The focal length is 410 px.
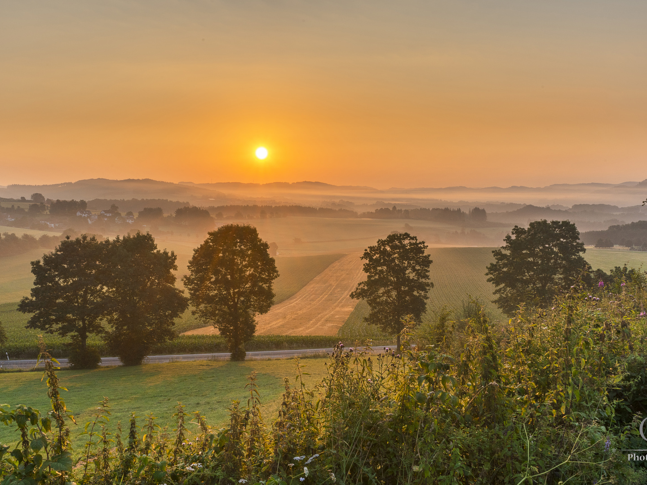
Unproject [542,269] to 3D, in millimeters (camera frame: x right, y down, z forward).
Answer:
(19528, 2426, 37461)

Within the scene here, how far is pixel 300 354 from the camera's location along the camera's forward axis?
137 feet

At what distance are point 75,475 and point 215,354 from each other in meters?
40.8

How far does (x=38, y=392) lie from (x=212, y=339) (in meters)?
20.6

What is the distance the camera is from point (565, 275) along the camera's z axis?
35.6 m

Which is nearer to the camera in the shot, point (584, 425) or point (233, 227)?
point (584, 425)

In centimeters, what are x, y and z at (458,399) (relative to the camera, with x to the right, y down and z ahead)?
(114, 134, 354)

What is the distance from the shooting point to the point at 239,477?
3.50 metres

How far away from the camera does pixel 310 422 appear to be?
12.9 feet

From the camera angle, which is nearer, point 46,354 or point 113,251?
point 46,354

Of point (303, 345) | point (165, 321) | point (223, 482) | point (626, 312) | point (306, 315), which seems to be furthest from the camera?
point (306, 315)

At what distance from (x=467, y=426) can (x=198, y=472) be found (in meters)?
2.49

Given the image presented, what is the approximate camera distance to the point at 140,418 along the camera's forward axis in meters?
14.0

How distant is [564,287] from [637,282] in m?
9.35

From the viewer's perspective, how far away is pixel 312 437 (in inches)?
148

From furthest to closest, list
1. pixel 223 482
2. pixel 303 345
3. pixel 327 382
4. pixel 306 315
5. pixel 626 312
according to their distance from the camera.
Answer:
pixel 306 315 > pixel 303 345 > pixel 626 312 > pixel 327 382 > pixel 223 482

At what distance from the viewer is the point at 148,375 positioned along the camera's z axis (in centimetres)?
2933

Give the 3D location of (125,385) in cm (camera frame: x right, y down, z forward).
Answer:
(-1244, 902, 2508)

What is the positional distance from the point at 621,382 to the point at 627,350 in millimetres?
676

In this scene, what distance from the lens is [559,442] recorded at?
11.9 ft

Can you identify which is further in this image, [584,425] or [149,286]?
[149,286]

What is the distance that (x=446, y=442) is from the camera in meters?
3.74

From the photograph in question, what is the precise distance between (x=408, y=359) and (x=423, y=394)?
75cm
